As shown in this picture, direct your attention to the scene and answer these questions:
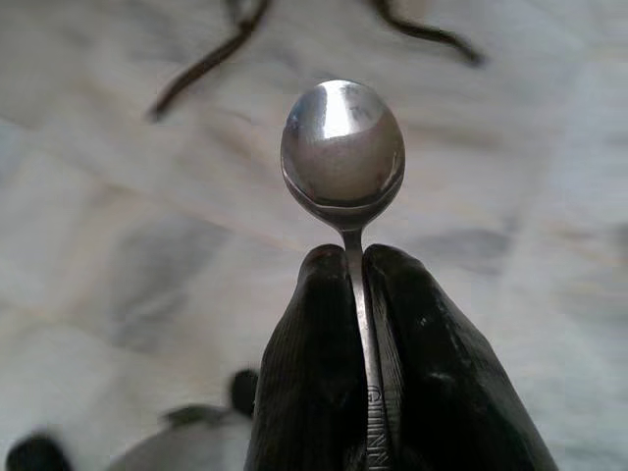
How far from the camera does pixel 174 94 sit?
0.733m

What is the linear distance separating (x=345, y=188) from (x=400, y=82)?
0.761 metres

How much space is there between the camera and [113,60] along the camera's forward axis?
2.630ft

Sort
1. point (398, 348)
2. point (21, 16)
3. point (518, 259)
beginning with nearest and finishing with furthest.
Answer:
point (398, 348)
point (518, 259)
point (21, 16)

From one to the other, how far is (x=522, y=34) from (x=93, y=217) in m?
0.935

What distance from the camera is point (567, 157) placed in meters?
0.768

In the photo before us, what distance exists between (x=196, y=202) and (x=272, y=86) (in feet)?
0.892

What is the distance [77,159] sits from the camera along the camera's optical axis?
77.4cm

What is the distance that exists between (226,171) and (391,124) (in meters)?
0.674

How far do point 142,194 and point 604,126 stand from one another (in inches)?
36.24

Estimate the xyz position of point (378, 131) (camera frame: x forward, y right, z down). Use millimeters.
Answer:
(108, 19, -26)

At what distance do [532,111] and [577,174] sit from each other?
0.496 ft

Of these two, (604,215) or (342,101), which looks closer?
(342,101)

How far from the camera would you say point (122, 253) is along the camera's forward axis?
73.8 cm

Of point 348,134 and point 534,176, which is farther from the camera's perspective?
point 534,176

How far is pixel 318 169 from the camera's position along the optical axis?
108 millimetres

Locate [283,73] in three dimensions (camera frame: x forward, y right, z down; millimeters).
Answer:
(789, -50, -309)

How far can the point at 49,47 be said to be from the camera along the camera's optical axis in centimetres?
81.0

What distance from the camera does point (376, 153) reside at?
0.360 feet

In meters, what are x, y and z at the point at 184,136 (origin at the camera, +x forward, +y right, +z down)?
(0.771, -0.239, -0.177)

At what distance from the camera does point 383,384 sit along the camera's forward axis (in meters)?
0.070

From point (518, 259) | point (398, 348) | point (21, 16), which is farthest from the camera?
point (21, 16)
